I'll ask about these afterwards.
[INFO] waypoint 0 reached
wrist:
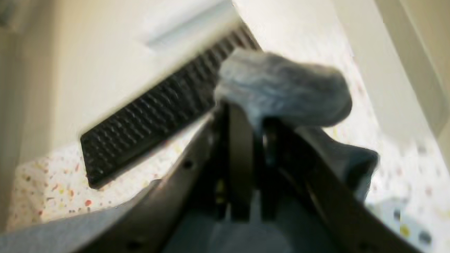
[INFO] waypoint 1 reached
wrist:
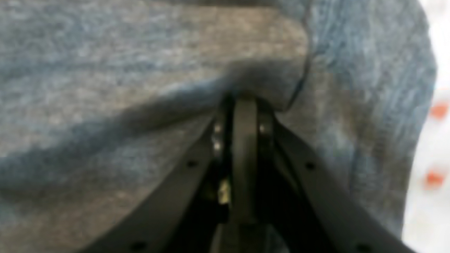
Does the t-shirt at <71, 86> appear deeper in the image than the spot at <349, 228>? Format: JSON {"answer": true}
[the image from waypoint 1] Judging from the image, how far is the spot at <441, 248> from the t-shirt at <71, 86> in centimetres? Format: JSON {"answer_cm": 15.5}
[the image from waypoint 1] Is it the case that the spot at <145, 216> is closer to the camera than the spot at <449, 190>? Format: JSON {"answer": true}
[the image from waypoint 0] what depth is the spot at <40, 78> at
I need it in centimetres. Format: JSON {"answer_cm": 88.1}
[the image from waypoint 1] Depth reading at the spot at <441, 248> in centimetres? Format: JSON {"answer_cm": 10.3}
